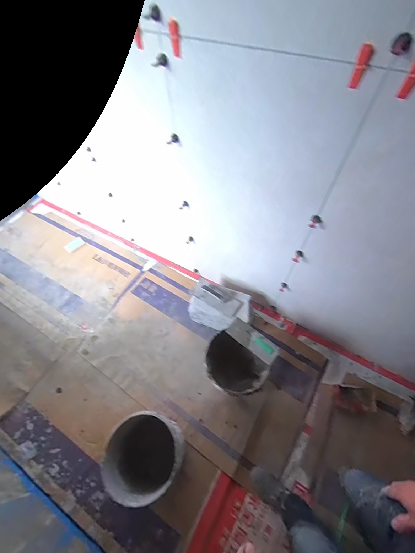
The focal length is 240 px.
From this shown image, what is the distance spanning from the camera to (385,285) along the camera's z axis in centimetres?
101.7

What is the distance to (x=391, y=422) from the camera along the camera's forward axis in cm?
122.8

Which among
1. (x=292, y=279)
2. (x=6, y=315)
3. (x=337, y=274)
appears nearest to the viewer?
(x=337, y=274)

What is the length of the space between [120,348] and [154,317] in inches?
10.62

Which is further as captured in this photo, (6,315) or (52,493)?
(6,315)

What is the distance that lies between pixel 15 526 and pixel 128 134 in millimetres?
1586

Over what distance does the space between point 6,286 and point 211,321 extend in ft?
5.18

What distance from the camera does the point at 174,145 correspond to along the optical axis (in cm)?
93.1

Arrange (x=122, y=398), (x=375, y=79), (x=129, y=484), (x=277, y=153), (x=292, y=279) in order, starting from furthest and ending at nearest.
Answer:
(x=122, y=398)
(x=292, y=279)
(x=129, y=484)
(x=277, y=153)
(x=375, y=79)

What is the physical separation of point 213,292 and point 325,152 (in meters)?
0.83

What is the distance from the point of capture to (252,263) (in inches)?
50.49

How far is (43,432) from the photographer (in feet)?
4.18

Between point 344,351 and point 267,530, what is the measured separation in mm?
935

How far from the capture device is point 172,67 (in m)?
0.71

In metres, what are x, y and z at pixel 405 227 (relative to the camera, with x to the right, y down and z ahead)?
(0.633, -0.156, 0.772)

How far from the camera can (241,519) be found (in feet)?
3.56

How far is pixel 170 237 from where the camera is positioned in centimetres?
154.0

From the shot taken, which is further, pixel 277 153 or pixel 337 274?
pixel 337 274

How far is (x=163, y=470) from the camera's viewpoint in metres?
0.90

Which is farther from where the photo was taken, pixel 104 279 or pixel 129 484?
pixel 104 279

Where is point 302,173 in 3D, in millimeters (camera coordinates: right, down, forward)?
(304, -330, 772)

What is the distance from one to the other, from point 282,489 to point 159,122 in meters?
1.66

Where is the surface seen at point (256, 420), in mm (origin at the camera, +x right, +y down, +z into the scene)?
(260, 760, 1273)
